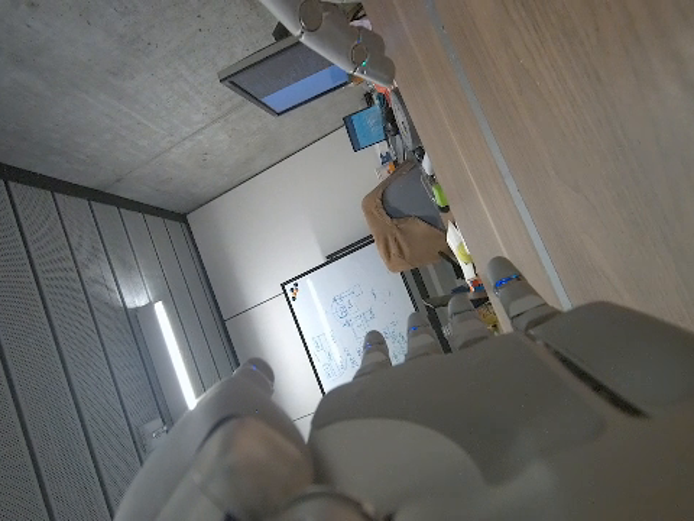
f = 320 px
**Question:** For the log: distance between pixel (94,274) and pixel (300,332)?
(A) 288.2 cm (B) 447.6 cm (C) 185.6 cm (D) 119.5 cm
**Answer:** D

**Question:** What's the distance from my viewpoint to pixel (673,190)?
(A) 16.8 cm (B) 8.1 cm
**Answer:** A

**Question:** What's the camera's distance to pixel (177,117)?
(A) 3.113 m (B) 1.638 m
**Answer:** B

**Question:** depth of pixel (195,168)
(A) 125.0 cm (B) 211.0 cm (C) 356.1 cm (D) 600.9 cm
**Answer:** B

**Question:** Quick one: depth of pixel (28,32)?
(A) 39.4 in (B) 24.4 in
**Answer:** A

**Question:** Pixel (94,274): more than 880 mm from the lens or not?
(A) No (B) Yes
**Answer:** B

